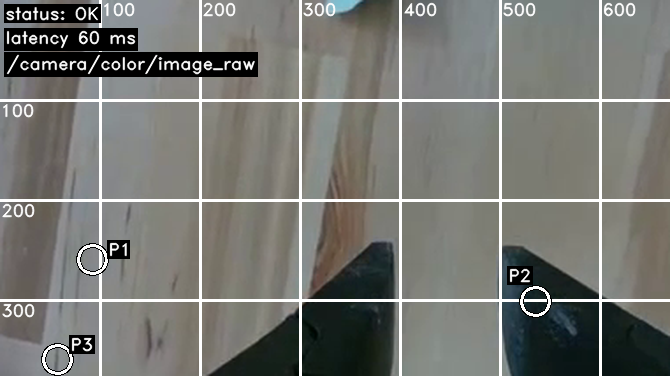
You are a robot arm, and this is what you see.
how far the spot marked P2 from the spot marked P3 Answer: Approximately 180 mm.
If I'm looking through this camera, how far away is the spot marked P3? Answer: It's about 206 mm away.
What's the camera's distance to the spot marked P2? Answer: It's roughly 81 mm from the lens.
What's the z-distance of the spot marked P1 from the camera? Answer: It's roughly 200 mm from the lens.
